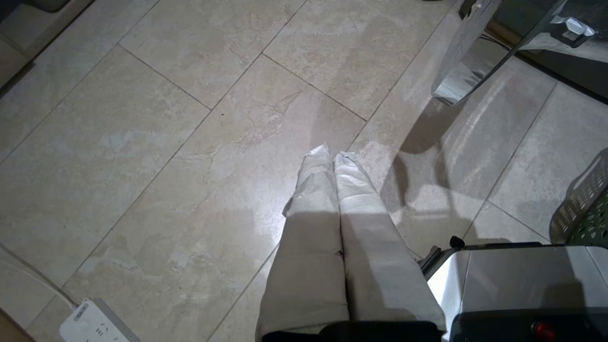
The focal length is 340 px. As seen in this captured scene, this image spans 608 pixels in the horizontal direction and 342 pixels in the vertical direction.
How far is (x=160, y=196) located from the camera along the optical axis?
32.58 inches

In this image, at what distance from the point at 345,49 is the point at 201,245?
0.625m

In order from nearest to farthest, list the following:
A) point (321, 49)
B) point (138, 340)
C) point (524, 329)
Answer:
point (524, 329) → point (138, 340) → point (321, 49)

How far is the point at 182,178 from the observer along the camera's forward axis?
0.836 meters

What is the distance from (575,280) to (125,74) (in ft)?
3.550

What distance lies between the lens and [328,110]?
2.815 ft

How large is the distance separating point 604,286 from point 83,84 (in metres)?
1.212

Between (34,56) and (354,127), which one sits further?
(34,56)

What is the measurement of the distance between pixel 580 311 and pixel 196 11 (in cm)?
107.9

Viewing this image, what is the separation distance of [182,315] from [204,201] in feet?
0.877

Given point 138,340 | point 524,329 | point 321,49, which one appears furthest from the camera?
point 321,49

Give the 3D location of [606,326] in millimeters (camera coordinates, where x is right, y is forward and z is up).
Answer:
(452, 496, -233)

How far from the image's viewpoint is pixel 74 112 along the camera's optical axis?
0.893 meters

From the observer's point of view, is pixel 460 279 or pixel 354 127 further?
pixel 354 127

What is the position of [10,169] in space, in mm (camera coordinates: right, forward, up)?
(-773, 867, 3)

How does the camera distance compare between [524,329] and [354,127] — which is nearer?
[524,329]

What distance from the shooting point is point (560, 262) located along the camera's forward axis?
513 mm

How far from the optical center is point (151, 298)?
0.772 metres

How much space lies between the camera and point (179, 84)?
0.895 m

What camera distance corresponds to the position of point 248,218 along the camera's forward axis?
806 millimetres

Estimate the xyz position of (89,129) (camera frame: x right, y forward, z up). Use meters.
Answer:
(-0.569, 0.879, 0.109)

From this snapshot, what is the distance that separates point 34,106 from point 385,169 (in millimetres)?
957

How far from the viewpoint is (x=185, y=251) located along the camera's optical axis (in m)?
0.795
